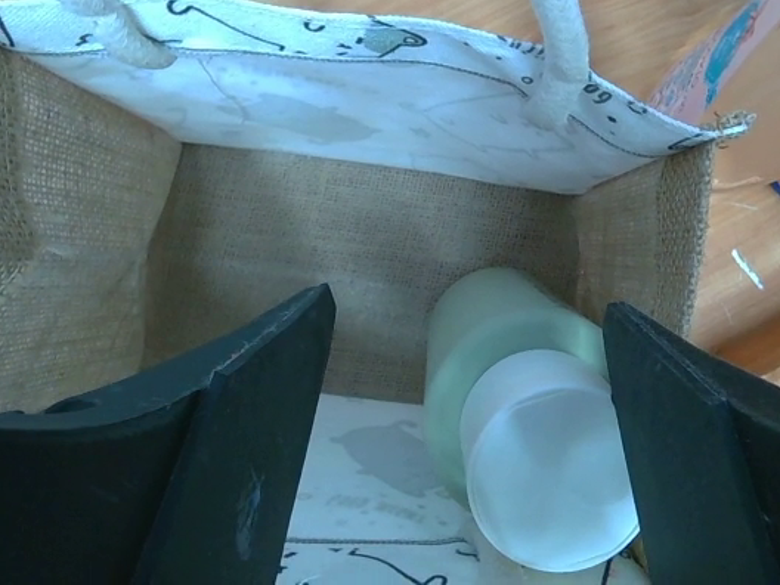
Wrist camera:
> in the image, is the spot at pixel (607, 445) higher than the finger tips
No.
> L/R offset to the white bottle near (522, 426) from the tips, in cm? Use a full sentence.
The lateral shift required before the jaws line up with the white bottle near (522, 426) is 1.3 centimeters to the right.
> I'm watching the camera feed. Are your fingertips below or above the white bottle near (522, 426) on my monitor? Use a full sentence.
In the photo, the fingertips are above the white bottle near (522, 426).
